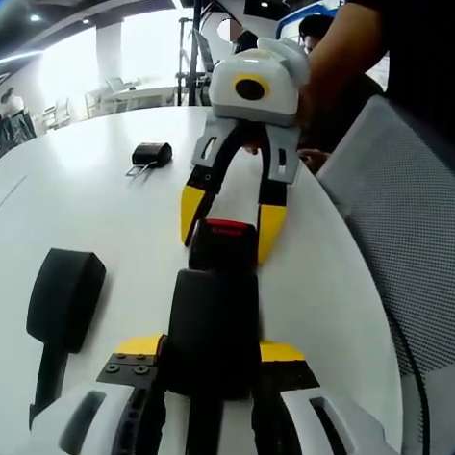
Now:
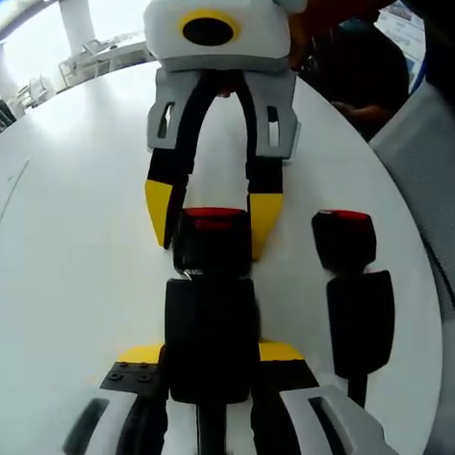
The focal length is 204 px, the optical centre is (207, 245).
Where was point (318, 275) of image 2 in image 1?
hidden
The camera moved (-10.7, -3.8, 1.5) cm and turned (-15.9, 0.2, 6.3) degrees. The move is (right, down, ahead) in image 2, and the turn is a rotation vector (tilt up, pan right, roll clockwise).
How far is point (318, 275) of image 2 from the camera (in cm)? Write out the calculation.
Same point in image 1: hidden, so can't triangulate
Depth ~ 14.0 cm
